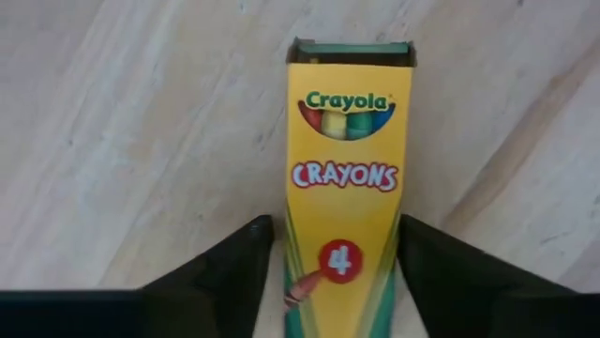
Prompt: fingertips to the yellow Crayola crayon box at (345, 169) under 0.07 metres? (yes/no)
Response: Yes.

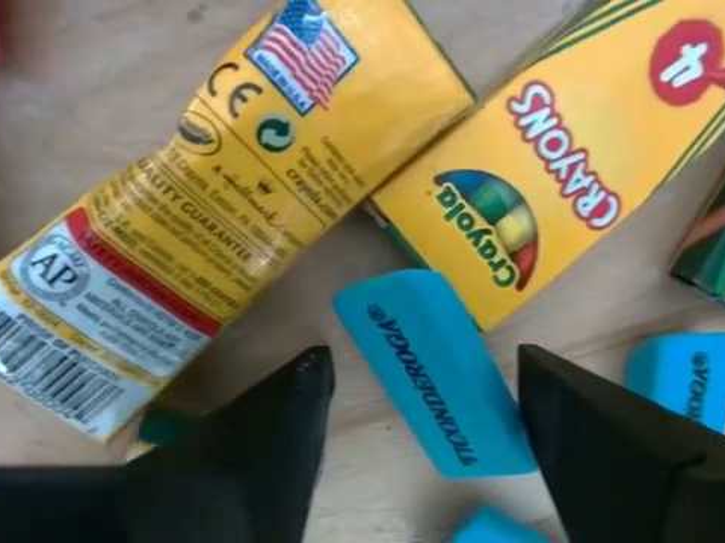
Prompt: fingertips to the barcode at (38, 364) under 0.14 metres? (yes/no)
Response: Yes.

